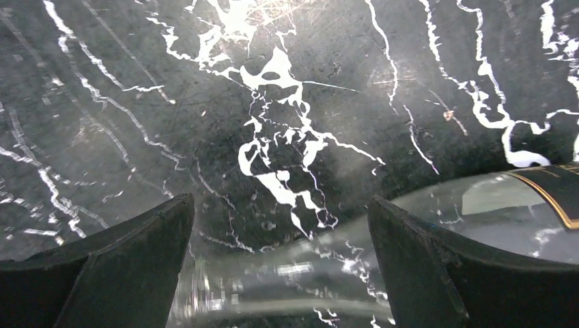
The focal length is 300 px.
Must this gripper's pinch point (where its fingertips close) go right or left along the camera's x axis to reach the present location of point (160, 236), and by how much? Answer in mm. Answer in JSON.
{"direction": "left", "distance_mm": 43}

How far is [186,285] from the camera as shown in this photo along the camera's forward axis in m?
0.204

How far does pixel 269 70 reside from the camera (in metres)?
0.162

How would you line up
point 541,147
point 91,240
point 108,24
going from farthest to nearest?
point 541,147, point 108,24, point 91,240

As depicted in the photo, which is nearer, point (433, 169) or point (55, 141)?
point (55, 141)

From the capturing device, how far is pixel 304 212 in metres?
0.193

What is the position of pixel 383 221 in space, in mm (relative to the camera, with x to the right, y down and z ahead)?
(43, 24, 127)

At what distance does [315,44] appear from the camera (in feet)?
0.525

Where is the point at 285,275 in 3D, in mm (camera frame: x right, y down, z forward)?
(1, 77, 209)

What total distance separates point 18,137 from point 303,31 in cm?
16.7

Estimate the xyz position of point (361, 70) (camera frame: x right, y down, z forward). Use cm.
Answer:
(4.4, -5.5, 16.7)

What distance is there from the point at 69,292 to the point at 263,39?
0.452 ft

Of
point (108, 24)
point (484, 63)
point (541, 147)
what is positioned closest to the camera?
point (108, 24)

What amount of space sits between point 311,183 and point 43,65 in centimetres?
15.9

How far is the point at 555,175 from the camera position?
0.531 feet

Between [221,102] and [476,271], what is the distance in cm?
14.0

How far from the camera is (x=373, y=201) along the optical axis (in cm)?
14.3

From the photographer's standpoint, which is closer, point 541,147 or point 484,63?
point 484,63

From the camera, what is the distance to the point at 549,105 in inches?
7.26

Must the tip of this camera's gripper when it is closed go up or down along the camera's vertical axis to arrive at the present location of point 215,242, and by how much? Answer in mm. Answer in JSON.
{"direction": "down", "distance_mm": 32}

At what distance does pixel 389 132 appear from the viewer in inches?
7.11

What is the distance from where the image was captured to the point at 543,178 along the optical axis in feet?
0.533

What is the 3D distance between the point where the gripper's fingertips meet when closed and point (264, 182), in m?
0.037

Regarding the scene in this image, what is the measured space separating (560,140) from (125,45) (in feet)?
0.892

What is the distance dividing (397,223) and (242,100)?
0.342 ft

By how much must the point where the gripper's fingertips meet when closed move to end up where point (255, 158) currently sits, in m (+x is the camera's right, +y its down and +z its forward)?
(-0.015, -0.023, 0.028)

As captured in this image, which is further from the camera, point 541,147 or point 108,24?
point 541,147
